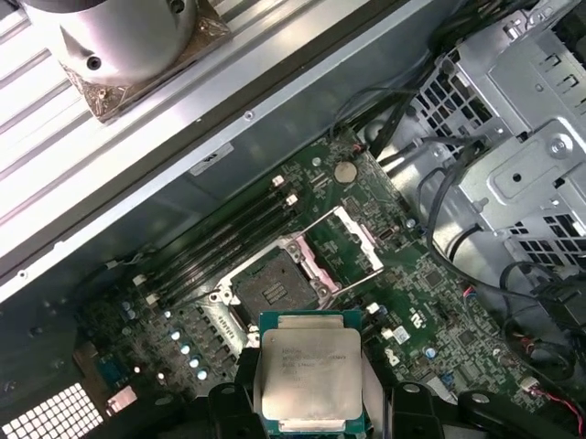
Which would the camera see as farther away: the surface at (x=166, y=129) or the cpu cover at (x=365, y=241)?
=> The surface at (x=166, y=129).
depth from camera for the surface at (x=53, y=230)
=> ~17.9 cm.
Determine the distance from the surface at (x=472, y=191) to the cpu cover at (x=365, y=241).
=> ~8.1 cm.
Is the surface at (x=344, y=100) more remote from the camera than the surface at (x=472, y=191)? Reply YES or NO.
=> YES.
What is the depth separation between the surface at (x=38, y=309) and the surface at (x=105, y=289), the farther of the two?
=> ~7.5 cm.
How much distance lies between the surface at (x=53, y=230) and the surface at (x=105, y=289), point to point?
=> ~16.3 cm.
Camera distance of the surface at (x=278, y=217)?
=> ~32.6 cm.
